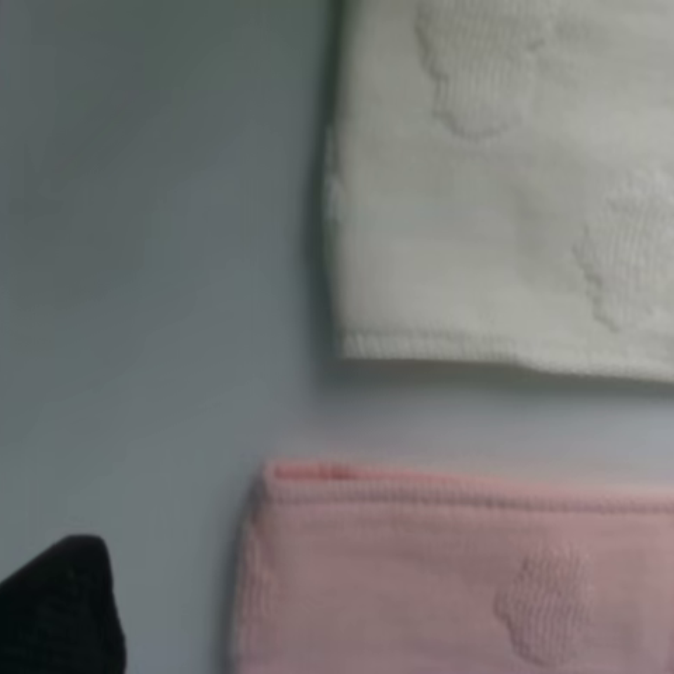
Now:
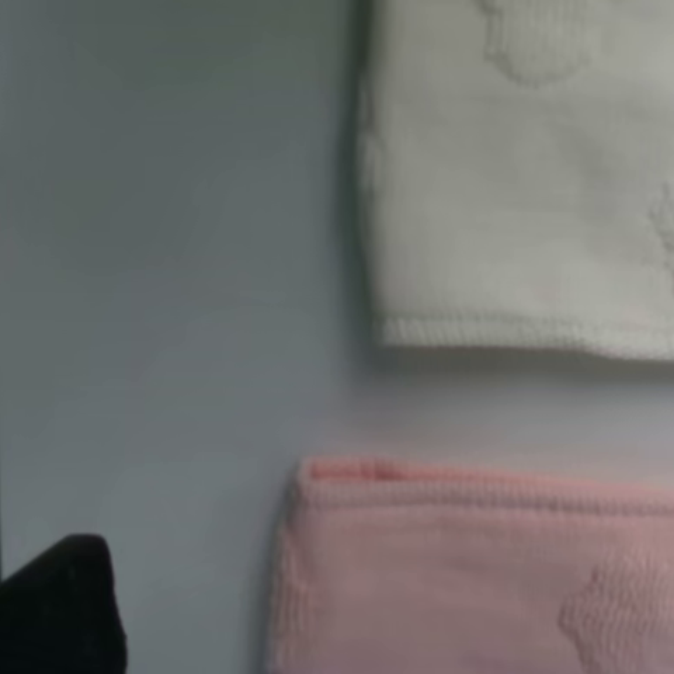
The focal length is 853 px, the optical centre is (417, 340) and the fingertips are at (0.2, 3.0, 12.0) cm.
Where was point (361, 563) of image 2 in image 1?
[319, 554]
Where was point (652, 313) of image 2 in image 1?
[575, 334]
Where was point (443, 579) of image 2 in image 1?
[391, 569]
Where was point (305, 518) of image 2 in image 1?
[269, 513]
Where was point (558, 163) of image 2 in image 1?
[494, 205]
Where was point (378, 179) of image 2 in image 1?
[341, 214]
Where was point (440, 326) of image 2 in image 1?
[393, 342]
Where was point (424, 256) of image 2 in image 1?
[380, 280]
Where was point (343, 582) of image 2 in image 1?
[303, 571]
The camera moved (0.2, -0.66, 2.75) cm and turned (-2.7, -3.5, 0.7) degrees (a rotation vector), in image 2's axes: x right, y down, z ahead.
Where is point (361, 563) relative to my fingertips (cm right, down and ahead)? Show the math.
In image 1: (319, 554)
Lens distortion: small
With the camera's turn undone = (319, 554) rotated by (2.7, 3.5, -0.7) degrees = (375, 512)
Shift in y = 512 - 563 = -51 px
Pixels from centre = 512 - 340 = 172 px
Depth = (focal length * move down - pixels from centre * move ahead) / shift = (853 * (-0.66) - 172 * 2.75) / (-51) = (-562.98 - 473) / (-51) = -1035.98 / (-51) = 20.3 cm
Right of the camera = (x - centre x) * depth / focal length = (361 - 417) * 20.3 / 853 = -1.3 cm
Down from the camera = (y - centre y) * depth / focal length = (563 - 340) * 20.3 / 853 = 5.3 cm
From the fingertips = (right, down, depth) - fingertips = (-1.3, 5.3, 20.3) - (0.2, 3.0, 12.0) = (-1.5, 2.3, 8.3) cm
Between the fingers? no
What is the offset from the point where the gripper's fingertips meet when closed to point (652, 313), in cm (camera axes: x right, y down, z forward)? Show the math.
In image 1: (575, 334)
Lens distortion: small
With the camera's turn undone = (575, 334) rotated by (2.7, 3.5, -0.7) degrees = (630, 291)
Shift in x = 630 - 652 = -22 px
Pixels from centre = 630 - 417 = 213 px
Depth = (focal length * move right - pixels from centre * move ahead) / shift = (853 * 0.2 - 213 * 2.75) / (-22) = (170.6 - 585.75) / (-22) = -415.15 / (-22) = 18.9 cm
Right of the camera = (x - centre x) * depth / focal length = (652 - 417) * 18.9 / 853 = 5.2 cm
Down from the camera = (y - centre y) * depth / focal length = (313 - 340) * 18.9 / 853 = -0.6 cm
From the fingertips = (right, down, depth) - fingertips = (5.2, -0.6, 18.9) - (0.2, 3.0, 12.0) = (5.0, -3.6, 6.9) cm
Between the fingers? no
